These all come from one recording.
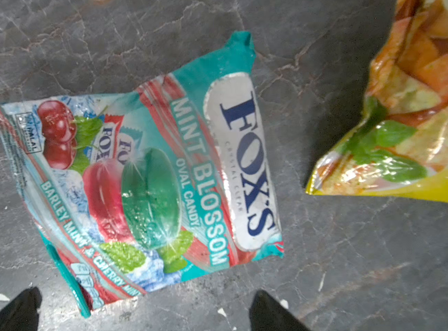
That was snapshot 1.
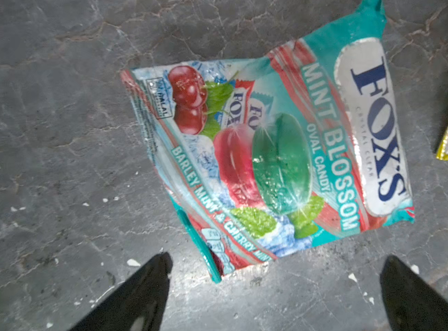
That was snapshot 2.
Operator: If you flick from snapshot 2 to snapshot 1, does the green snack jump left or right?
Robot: Left.
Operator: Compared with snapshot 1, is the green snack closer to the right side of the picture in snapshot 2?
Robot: Yes.
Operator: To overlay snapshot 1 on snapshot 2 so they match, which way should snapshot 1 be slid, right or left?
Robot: Right.
